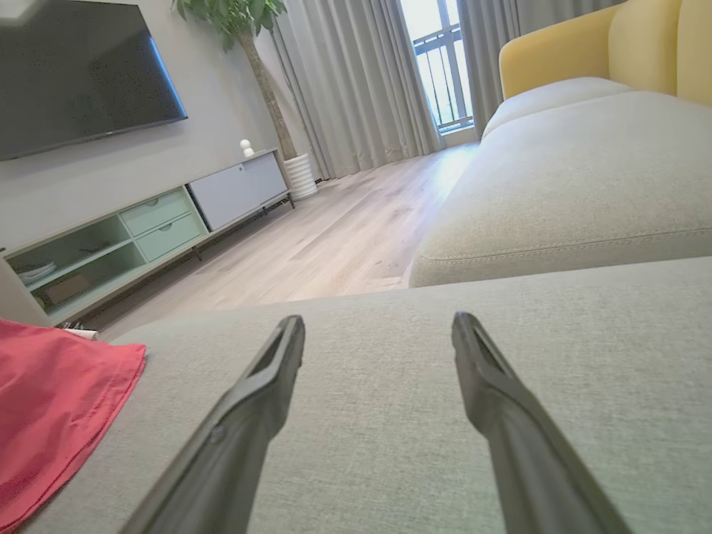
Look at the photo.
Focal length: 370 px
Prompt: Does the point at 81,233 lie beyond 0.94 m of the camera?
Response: yes

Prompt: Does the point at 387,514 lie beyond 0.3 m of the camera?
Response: no

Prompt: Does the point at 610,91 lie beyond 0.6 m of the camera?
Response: yes

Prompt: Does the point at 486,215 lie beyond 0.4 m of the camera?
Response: yes

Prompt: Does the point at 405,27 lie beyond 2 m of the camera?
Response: yes

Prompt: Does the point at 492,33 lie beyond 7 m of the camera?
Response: no

